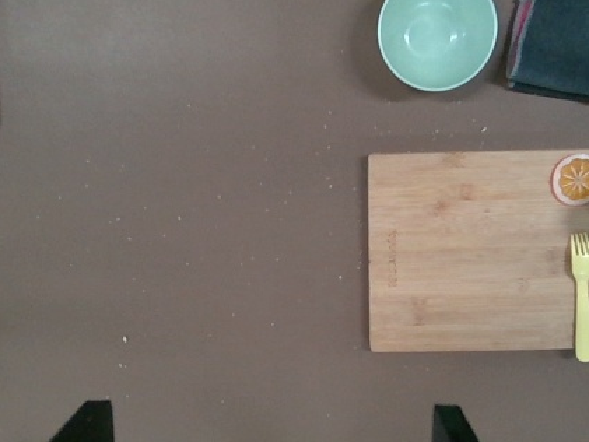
What's the camera's distance to the spot at x=519, y=298 in m?
0.625 m.
Tell me the distance from the camera to the spot at x=529, y=241. Use m.
0.610 m.
Are the camera and the spot at x=109, y=104 separated by more than 0.4 m? True or false?
True.
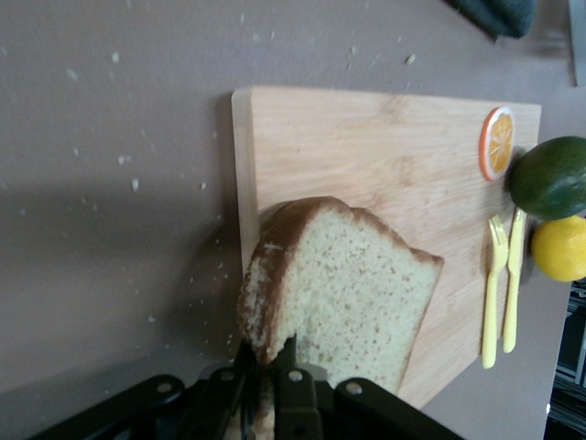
What's the camera's distance to the spot at x=245, y=84 in m?
0.159 m.
Tell me the distance from the camera to the spot at x=412, y=276. Use m.
0.193 m.
Are the camera and the spot at x=106, y=130 separated by more than 0.3 m? True or false?
False.
